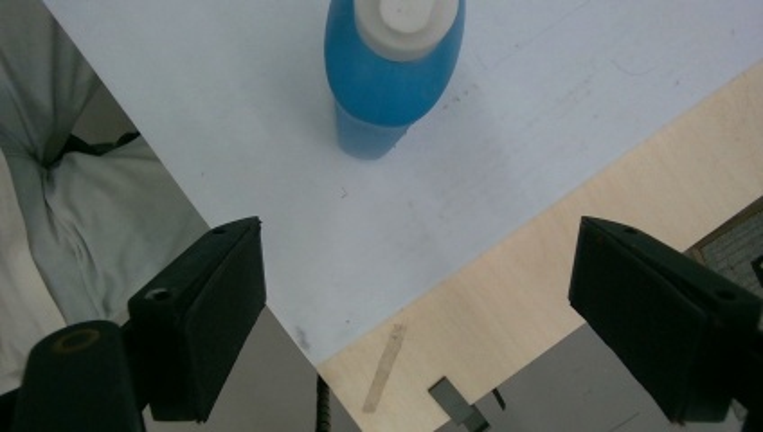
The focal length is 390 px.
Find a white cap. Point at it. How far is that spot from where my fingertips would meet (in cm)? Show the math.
Where the fingertips would meet: pixel (411, 238), depth ≈ 11.2 cm
White cap: pixel (407, 22), depth ≈ 11.5 cm
Ahead = object depth − fingertip depth = 11.5 − 11.2 = 0.3 cm
Right of the fingertips ≈ -0.1 cm
Down from the fingertips ≈ -6.3 cm
Total distance = √(ahead² + right² + down²) = √(0.3² + (-0.1)² + (-6.3)²) = 6.3 cm
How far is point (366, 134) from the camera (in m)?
0.186
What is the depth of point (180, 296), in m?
0.066
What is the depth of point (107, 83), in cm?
29.1
